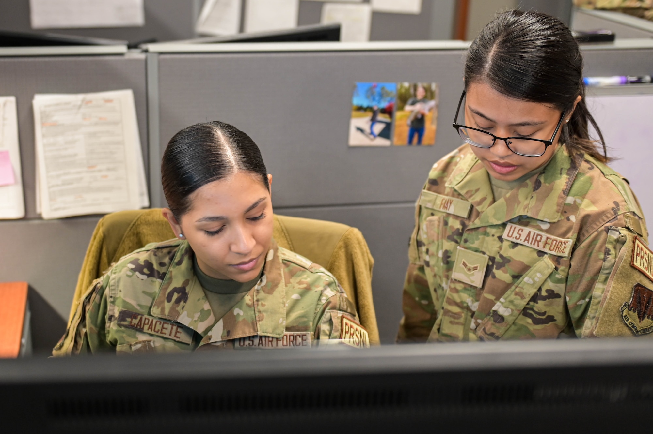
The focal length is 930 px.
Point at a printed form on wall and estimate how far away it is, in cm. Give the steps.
Pixel: (88, 154)
Edges: (80, 94), (96, 213)
Size in pixels = √((96 - 80)² + (213 - 94)²) = 120 px
Physical size ≈ 24.2 cm
Depth = focal length · physical size / size in pixels = 930 · 24.2 / 120 = 187.6 cm
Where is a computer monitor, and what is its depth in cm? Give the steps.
Pixel: (276, 36)
Edges: (162, 43), (339, 32)
Size in pixels = √((339 - 162)² + (43 - 32)²) = 177 px
Physical size ≈ 39.4 cm
Depth = focal length · physical size / size in pixels = 930 · 39.4 / 177 = 207.0 cm
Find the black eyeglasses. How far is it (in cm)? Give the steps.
Pixel: (510, 141)
Edges: (453, 126), (549, 145)
Size in pixels = √((549 - 453)² + (145 - 126)²) = 98 px
Physical size ≈ 15.5 cm
Depth = focal length · physical size / size in pixels = 930 · 15.5 / 98 = 147.1 cm
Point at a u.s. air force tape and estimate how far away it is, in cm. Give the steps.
Pixel: (275, 341)
Edges: (233, 343), (310, 339)
Size in pixels = √((310 - 233)² + (343 - 339)²) = 77 px
Physical size ≈ 12.5 cm
Depth = focal length · physical size / size in pixels = 930 · 12.5 / 77 = 151.0 cm
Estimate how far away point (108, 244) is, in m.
1.713
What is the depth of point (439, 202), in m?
1.665
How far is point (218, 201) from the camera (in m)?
1.458
